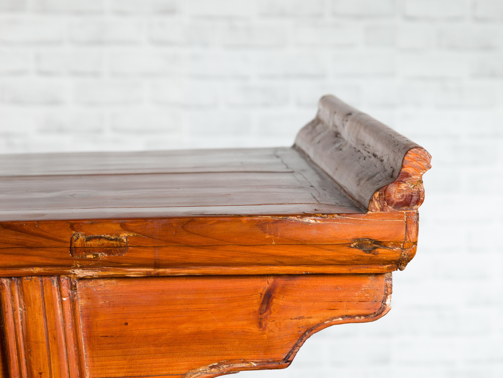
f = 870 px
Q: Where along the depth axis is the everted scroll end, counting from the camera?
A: 0.90 m.
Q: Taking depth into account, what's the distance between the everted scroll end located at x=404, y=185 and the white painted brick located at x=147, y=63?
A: 1.48 m.
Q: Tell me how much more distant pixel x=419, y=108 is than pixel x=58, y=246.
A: 1.44 m.
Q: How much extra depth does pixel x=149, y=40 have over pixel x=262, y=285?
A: 1.30 m.
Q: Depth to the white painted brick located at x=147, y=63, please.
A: 2.26 m.
